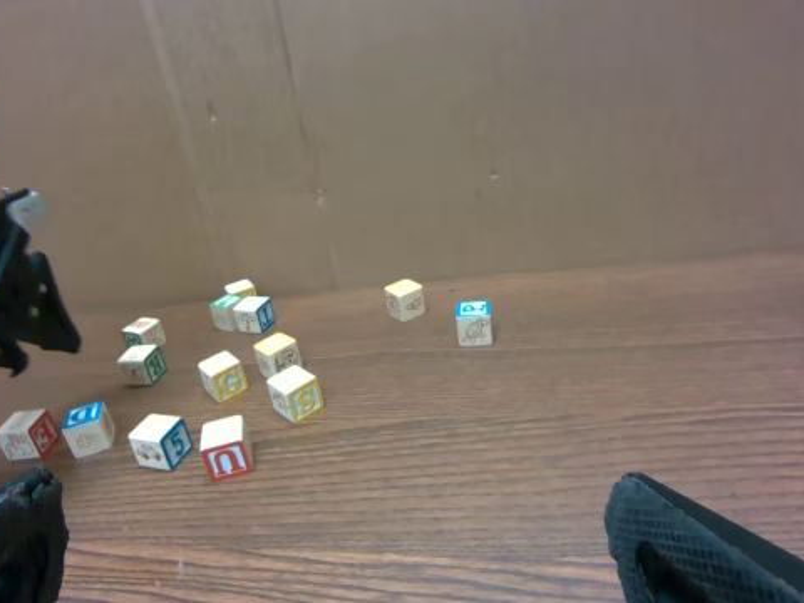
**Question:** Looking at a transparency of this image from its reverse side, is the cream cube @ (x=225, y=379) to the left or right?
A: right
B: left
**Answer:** A

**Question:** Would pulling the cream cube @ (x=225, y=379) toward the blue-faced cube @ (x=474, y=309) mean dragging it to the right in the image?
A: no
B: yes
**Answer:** B

